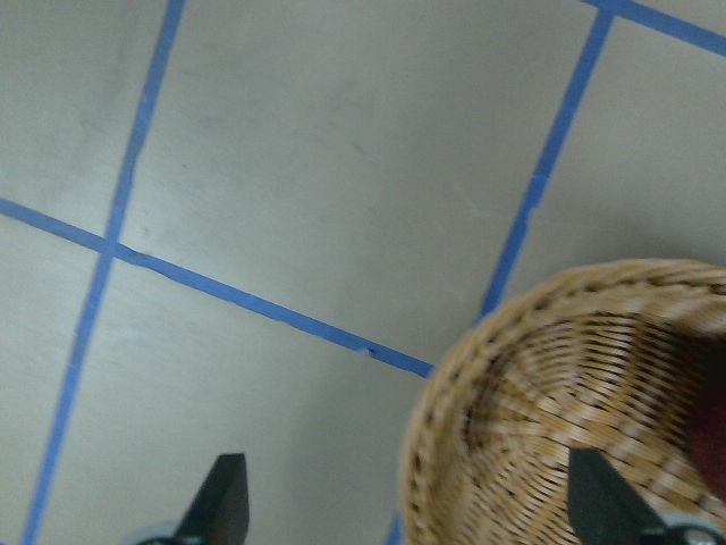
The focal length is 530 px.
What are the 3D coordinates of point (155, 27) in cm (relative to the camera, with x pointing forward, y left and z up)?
(31.7, 12.6, 14.7)

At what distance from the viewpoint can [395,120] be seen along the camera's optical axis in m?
0.31

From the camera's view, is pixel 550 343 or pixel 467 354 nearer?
pixel 467 354

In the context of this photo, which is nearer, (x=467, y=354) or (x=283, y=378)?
(x=467, y=354)

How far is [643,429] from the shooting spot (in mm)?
317

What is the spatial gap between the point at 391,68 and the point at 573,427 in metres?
0.24

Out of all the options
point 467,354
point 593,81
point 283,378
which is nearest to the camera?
point 467,354

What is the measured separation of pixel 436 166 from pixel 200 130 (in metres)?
0.15

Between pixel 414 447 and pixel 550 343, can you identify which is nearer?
pixel 414 447

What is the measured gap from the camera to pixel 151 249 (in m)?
0.34

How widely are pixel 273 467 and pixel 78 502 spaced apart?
14.4 cm

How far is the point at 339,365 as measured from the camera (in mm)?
339

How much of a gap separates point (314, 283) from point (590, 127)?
0.19 metres

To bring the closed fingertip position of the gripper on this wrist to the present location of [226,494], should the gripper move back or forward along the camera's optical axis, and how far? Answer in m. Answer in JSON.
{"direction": "back", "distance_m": 0.036}

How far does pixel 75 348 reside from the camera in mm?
351

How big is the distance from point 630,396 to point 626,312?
54 millimetres

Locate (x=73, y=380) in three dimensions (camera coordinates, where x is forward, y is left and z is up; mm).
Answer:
(355, 197, -73)

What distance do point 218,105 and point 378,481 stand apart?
0.26 meters

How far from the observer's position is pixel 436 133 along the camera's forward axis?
12.34 inches

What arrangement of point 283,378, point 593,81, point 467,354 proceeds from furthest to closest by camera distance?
point 283,378 > point 593,81 > point 467,354

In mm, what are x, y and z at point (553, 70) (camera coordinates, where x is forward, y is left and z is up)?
(304, -108, 116)

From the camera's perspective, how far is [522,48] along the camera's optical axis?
0.995ft

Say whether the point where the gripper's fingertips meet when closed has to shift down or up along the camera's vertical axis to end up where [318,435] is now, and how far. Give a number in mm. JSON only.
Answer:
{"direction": "down", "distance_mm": 49}

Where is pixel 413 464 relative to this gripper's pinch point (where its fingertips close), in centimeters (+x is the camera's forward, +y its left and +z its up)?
(11.0, -1.3, -4.1)

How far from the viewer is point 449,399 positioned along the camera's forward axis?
0.857ft

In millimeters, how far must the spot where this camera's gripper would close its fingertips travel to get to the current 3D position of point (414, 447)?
113

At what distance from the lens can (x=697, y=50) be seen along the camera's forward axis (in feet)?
0.97
